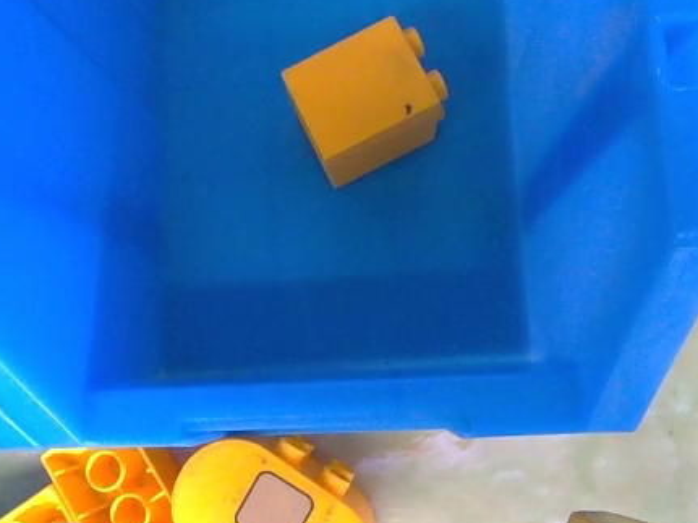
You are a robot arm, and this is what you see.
The range from the camera to the tray at (279, 399) is 160 mm.
The range from the camera to the surface at (621, 467) is 202 mm.
The range from the camera to the surface at (494, 489) is 204 mm.
The range from the camera to the surface at (475, 232) is 216 mm.
The range from the camera to the surface at (342, 488) is 184 mm.
The range from the camera to the surface at (349, 441) is 211 mm.
distance from the surface at (269, 339) to the tray at (279, 399) is roughly 57 mm
The range from the camera to the surface at (374, 494) is 207 mm.
